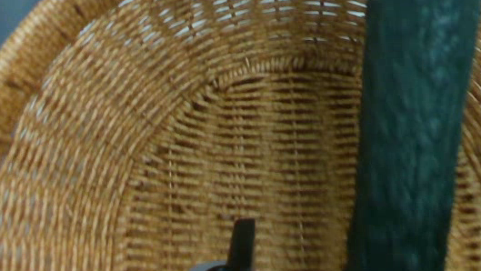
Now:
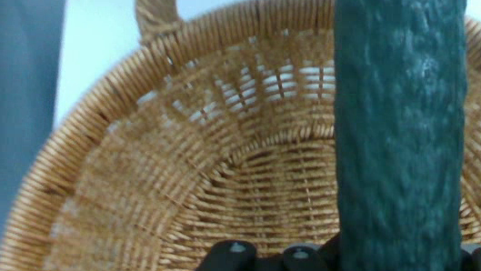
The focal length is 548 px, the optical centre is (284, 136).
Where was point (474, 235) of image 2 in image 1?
[468, 185]
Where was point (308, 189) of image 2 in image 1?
[295, 122]
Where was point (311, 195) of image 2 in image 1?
[297, 129]
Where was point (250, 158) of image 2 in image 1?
[237, 83]
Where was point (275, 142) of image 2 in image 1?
[266, 69]
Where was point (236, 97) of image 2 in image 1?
[229, 17]
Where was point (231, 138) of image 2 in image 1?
[219, 60]
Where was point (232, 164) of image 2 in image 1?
[217, 88]
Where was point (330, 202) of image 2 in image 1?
[317, 137]
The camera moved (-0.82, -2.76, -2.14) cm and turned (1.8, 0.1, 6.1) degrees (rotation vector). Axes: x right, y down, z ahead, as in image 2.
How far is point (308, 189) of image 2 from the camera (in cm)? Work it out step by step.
In image 1: (295, 122)
Lens distortion: small
With the camera's turn undone = (295, 122) rotated by (-1.8, -0.1, -6.1) degrees = (293, 138)
Shift in y = 138 - 189 = -51 px
Pixels from centre = 138 - 136 = 2 px
Depth = (focal length * move down - pixels from centre * move ahead) / shift = (548 * (-2.76) - 2 * (-2.14)) / (-51) = (-1512.48 - (-4.28)) / (-51) = -1508.2 / (-51) = 29.6 cm
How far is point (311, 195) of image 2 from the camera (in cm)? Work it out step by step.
In image 1: (297, 129)
Lens distortion: small
With the camera's turn undone = (297, 129) rotated by (-1.8, -0.1, -6.1) degrees = (296, 145)
Shift in y = 145 - 195 = -50 px
Pixels from centre = 145 - 136 = 9 px
Depth = (focal length * move down - pixels from centre * move ahead) / shift = (548 * (-2.76) - 9 * (-2.14)) / (-50) = (-1512.48 - (-19.26)) / (-50) = -1493.22 / (-50) = 29.9 cm
